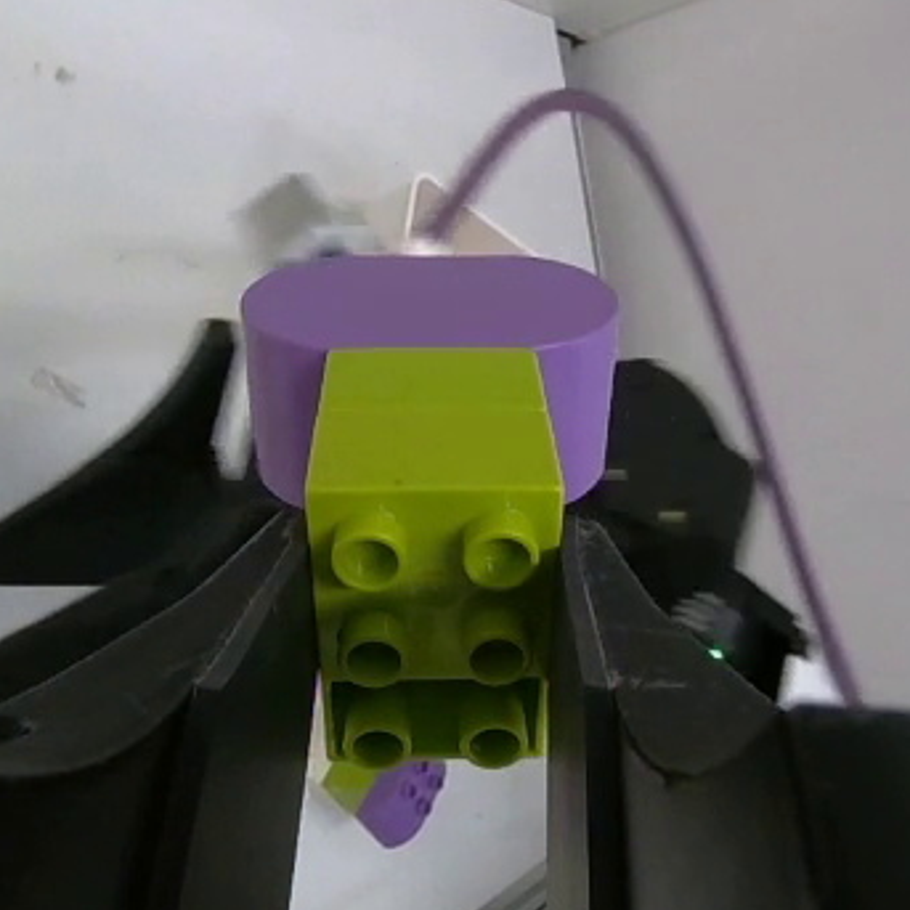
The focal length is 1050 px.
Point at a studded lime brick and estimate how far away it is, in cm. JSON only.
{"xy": [433, 481], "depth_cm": 12.7}
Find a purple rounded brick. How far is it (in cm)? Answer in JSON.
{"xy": [531, 303], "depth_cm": 17.2}
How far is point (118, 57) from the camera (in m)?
0.580
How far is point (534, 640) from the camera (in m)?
0.135
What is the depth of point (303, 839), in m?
0.614
